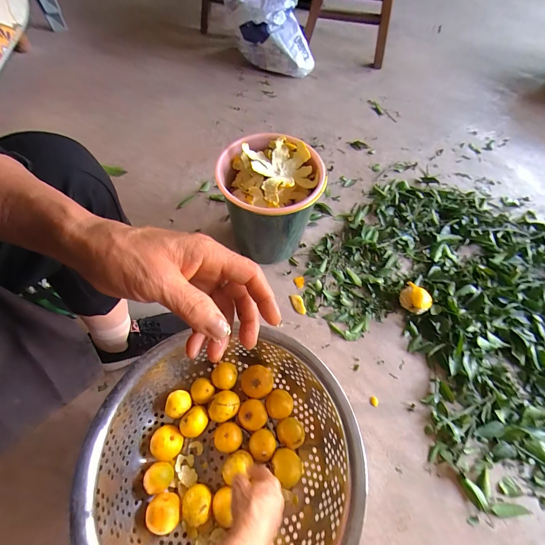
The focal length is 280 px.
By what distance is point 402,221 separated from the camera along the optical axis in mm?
821

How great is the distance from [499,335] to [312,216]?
0.544 metres

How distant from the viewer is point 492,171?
0.964 metres

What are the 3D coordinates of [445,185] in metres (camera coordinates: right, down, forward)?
(0.557, -0.282, 0.907)

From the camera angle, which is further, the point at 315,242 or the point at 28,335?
the point at 315,242

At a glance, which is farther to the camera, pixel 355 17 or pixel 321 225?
pixel 355 17

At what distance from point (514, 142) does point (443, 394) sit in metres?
1.026

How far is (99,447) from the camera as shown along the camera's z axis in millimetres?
424

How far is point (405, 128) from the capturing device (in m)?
1.068

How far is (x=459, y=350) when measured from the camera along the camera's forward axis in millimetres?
642

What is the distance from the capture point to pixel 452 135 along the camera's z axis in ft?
3.450

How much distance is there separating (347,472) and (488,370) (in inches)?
16.74

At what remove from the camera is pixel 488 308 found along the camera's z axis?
69.8 centimetres

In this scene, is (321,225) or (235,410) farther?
(321,225)

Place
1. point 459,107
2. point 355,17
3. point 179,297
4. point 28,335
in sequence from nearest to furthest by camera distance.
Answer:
point 179,297, point 28,335, point 459,107, point 355,17

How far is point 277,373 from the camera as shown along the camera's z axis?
59.0cm

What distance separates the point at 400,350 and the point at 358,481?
0.314 meters

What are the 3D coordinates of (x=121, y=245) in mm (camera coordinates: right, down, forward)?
(-96, -17, 179)

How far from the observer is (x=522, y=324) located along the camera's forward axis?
2.226 ft

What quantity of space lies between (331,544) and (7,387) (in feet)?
1.589

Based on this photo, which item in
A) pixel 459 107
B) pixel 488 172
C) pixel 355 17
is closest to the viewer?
pixel 488 172

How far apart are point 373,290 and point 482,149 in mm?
763

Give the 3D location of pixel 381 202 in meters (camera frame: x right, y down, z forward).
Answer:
(0.333, -0.214, 0.860)
